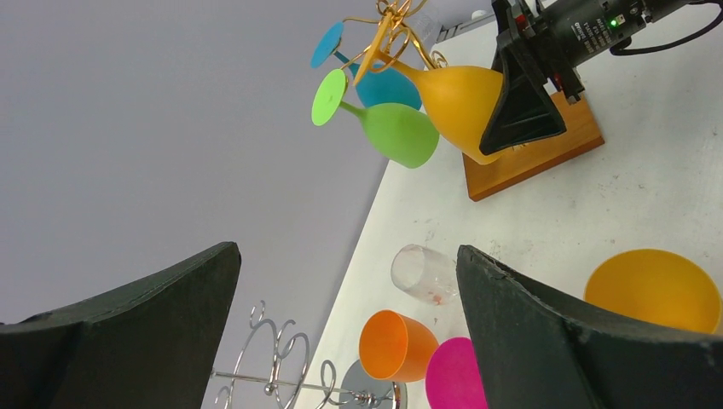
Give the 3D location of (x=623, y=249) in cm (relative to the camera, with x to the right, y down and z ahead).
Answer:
(32.2, 4.9, 44.5)

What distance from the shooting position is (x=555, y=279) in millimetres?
489

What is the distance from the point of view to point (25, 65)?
1.620 feet

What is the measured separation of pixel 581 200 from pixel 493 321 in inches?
19.07

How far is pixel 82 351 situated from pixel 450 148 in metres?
0.737

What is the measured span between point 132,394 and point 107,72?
0.625 m

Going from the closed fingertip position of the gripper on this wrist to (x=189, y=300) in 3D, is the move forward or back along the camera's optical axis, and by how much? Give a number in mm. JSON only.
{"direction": "back", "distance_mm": 43}

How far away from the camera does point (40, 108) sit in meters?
0.506

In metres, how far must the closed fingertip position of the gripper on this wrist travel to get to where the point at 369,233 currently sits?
0.687

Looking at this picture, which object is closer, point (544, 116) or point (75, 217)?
point (544, 116)

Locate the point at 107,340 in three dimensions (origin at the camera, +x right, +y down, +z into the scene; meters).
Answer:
(-0.050, 0.026, 0.072)

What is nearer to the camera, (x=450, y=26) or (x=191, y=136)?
(x=191, y=136)

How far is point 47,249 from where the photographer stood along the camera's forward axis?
0.522m

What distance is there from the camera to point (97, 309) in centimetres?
7.9

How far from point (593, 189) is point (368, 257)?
0.445 m

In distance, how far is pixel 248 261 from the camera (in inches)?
27.42

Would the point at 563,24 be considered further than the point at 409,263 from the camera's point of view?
No

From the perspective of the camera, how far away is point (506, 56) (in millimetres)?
283

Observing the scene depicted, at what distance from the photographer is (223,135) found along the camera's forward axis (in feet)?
2.177

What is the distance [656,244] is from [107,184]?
0.749 metres

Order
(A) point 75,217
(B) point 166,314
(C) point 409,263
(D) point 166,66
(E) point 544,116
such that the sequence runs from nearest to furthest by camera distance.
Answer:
(B) point 166,314, (E) point 544,116, (C) point 409,263, (A) point 75,217, (D) point 166,66

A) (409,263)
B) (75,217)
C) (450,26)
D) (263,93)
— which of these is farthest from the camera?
(450,26)

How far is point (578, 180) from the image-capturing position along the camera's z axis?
0.522 metres

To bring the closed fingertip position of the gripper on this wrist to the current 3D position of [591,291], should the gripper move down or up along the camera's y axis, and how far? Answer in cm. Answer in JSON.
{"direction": "down", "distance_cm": 5.3}

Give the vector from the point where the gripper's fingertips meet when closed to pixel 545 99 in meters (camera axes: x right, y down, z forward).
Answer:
(0.157, -0.107, 0.150)

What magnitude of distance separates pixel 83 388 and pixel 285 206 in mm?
689

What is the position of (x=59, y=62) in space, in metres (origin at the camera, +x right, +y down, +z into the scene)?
(-0.424, -0.207, 0.515)
